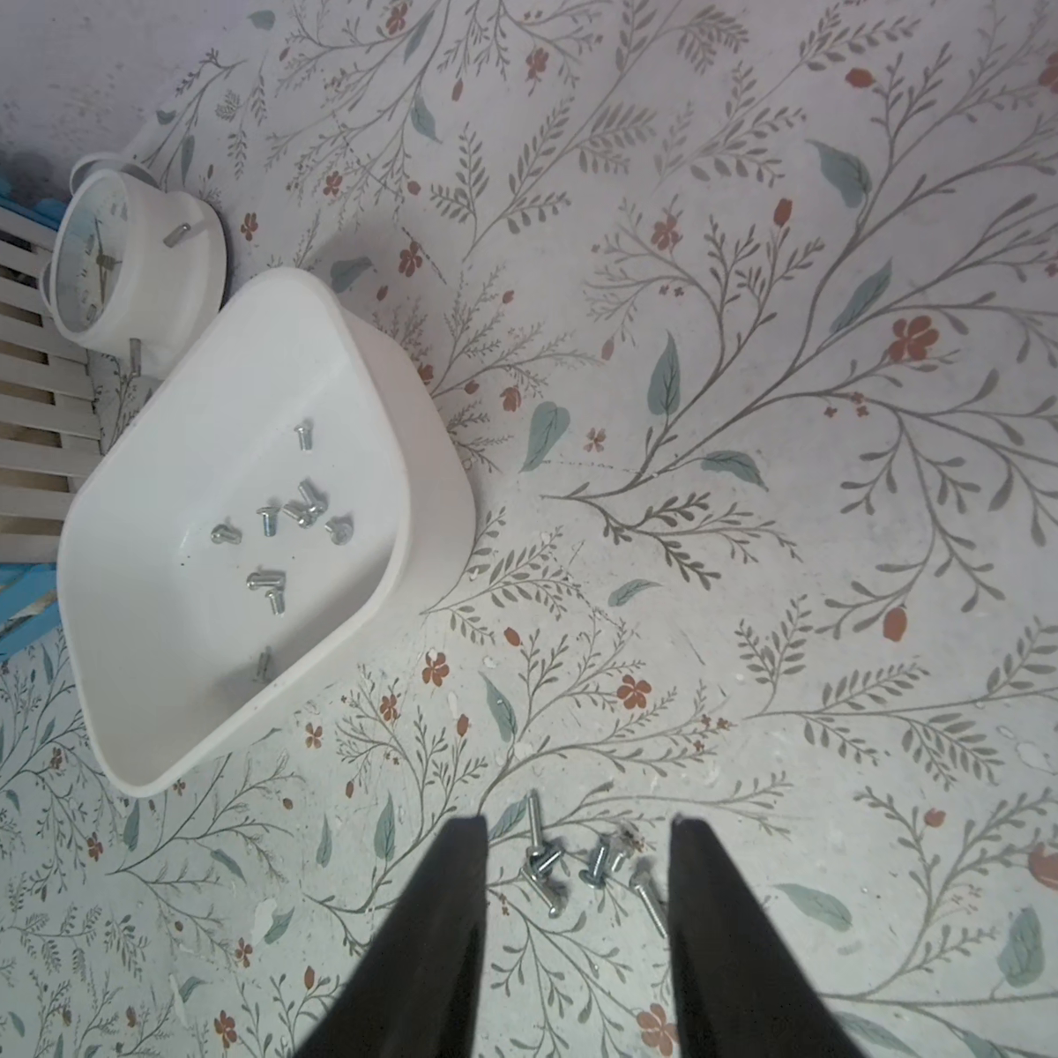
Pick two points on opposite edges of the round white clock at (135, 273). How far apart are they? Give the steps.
Actual size ≈ 10.2 cm
Edges: (99, 351), (174, 192)
Apparent size = √((174 − 99)² + (351 − 192)²) = 176 px
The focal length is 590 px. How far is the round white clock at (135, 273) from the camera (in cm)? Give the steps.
Depth = focal length × actual size ÷ apparent size = 590 × 10.2 ÷ 176 = 34.2 cm
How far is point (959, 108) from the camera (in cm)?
20.8
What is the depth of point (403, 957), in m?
0.065
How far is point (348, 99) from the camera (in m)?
0.345
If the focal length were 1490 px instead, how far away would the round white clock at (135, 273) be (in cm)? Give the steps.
Depth = focal length × actual size ÷ apparent size = 1490 × 10.2 ÷ 176 = 86.4 cm
